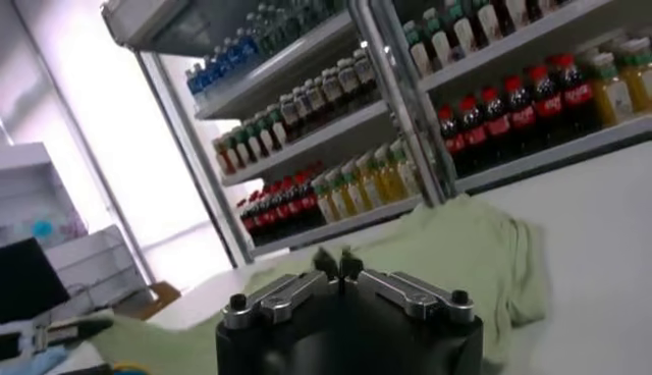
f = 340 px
(1) How far would I have to move to get from the surface at 43,22 to the surface at 590,81 in a straight line?
Solution: Around 12.5 ft, point to point.
(2) Estimate the distance from the camera to the surface at 44,177.
Solution: The camera is 10.3 ft from the surface at 44,177.
(3) Work out which of the surface at 37,68 and the surface at 608,252 is closer to the camera.
Solution: Pretty sure it's the surface at 608,252.
(4) which one closer to camera, the surface at 583,192 or the surface at 48,202?
Solution: The surface at 583,192, it seems.
